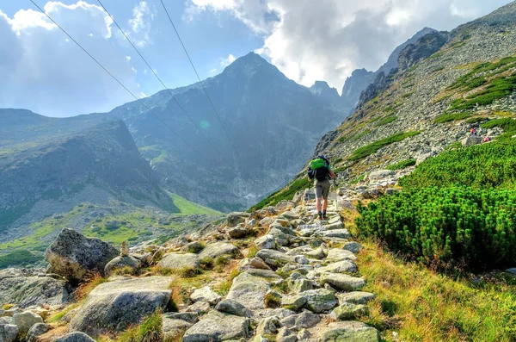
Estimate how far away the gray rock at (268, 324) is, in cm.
445.3
